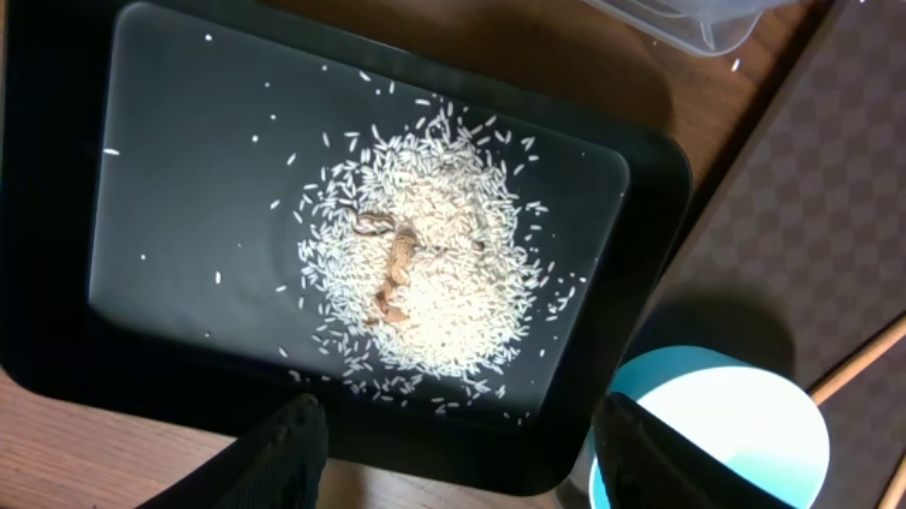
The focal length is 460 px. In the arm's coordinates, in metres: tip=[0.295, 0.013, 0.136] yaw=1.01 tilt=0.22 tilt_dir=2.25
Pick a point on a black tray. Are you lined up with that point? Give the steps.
Black tray: at (196, 381)
Going straight down, the gripper lands at: (434, 255)
Gap right in the picture ≈ -0.125 m
Gap up in the picture ≈ -0.068 m
Picture right, in the arm's axes = (cos(yaw), sin(yaw)) = (cos(1.01), sin(1.01)) = (0.532, 0.847)
Picture up, in the arm's axes = (-sin(yaw), cos(yaw)) = (-0.847, 0.532)
Move = gap right × picture right + gap up × picture up = -0.125 × (0.532, 0.847) + (-0.068) × (-0.847, 0.532) = (-0.009, -0.142) m
New position = tip + move = (0.295, 0.013) + (-0.009, -0.142) = (0.286, -0.129) m
Distance to move = √((-0.009)² + (-0.142)²) = 0.142 m
Lined up (within 0.02 m)? 0.142 ≥ 0.02, so no
